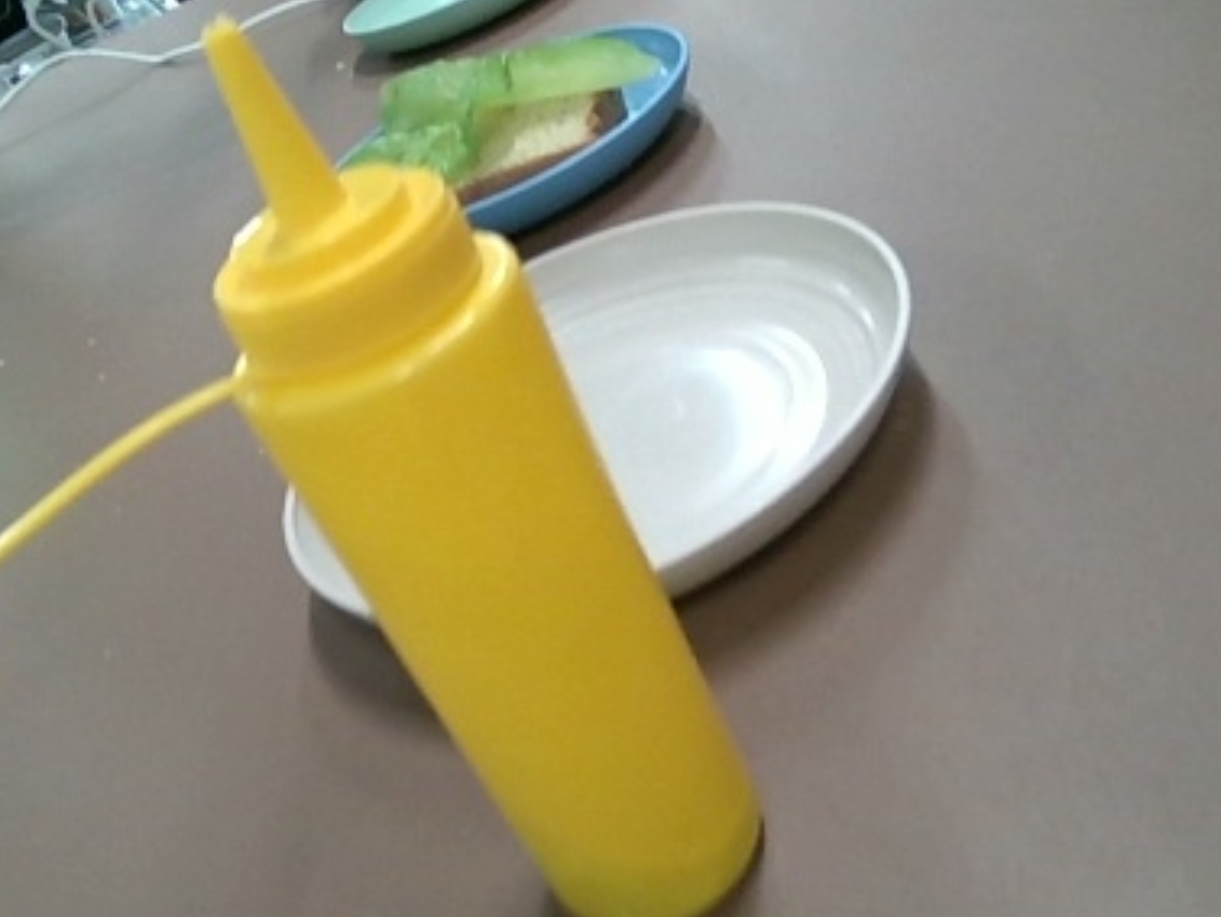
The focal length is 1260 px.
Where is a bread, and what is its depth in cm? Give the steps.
Location: (532, 134)
Endpoints: (470, 166), (621, 91)
Size in the image = √((621 − 470)² + (166 − 91)²) = 169 px
Actual size ≈ 8.0 cm
Distance = focal length × actual size ÷ size in the image = 1260 × 8.0 ÷ 169 = 59.6 cm
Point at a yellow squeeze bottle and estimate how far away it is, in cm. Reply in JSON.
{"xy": [403, 390], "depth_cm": 17.2}
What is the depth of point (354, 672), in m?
0.354
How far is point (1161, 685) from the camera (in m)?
0.244
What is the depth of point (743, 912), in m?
0.243
